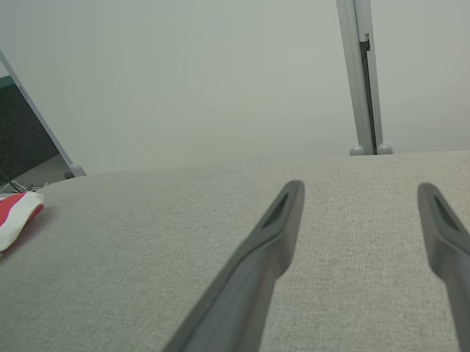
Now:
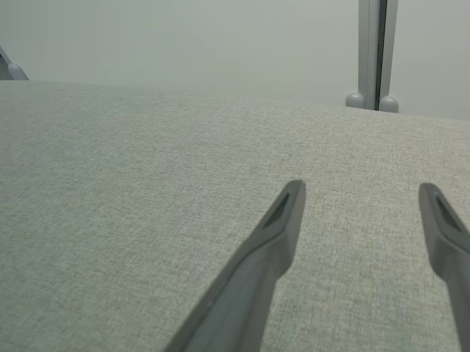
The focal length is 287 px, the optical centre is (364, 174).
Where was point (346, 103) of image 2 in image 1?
[350, 153]
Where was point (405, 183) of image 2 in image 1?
[393, 194]
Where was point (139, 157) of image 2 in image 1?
[223, 205]
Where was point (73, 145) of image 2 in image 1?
[176, 205]
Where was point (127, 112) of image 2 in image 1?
[202, 181]
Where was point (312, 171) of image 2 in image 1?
[334, 196]
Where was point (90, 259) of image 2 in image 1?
[215, 258]
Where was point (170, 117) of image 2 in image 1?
[233, 179]
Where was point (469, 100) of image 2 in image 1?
[448, 136]
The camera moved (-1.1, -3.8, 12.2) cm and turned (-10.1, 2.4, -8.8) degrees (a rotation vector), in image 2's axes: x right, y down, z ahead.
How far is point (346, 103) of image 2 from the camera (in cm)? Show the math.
In image 1: (350, 153)
Lens distortion: small
Without the rotation = (350, 153) rotated by (10.1, -2.4, 8.8) degrees = (345, 98)
Shift in y = 98 − 103 = -5 px, too small to triangulate
Depth ≈ 60.0 cm
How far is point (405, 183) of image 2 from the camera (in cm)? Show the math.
In image 1: (393, 194)
Lens distortion: small
Without the rotation = (393, 194) rotated by (10.1, -2.4, 8.8) degrees = (381, 147)
Shift in y = 147 − 183 = -36 px
Pixels from centre = 147 − 174 = -27 px
Depth = (focal length × move down − pixels from centre × move ahead) / shift = (287 × (-3.8) − (-27) × 12.2) / (-36) = (-1090.6 − (-329.4)) / (-36) = -761.2 / (-36) = 21.1 cm
